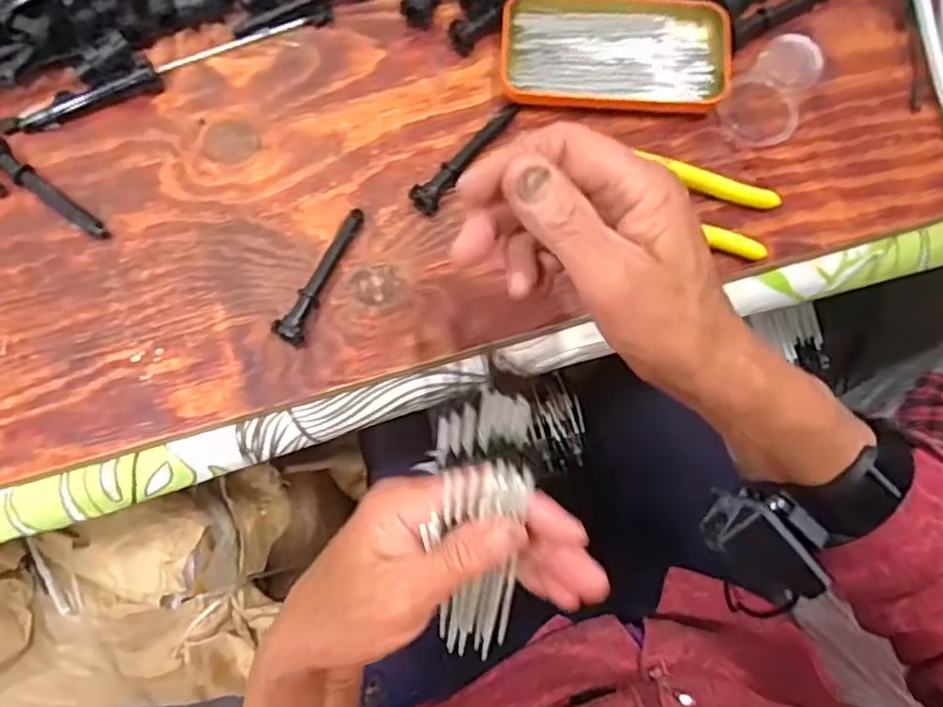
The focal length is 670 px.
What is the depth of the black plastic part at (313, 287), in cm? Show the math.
Edges: (355, 208), (287, 343)
True size: about 9.4 cm
Apparent size = sqrt((355 - 287)^2 + (343 - 208)^2) = 151 px
Depth = focal length * true size / apparent size = 670 * 9.4 / 151 = 41.7 cm
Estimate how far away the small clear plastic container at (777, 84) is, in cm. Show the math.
Edges: (807, 35), (740, 147)
True size: about 8.2 cm
Apparent size = sqrt((807 - 740)^2 + (147 - 35)^2) = 131 px
Depth = focal length * true size / apparent size = 670 * 8.2 / 131 = 41.9 cm
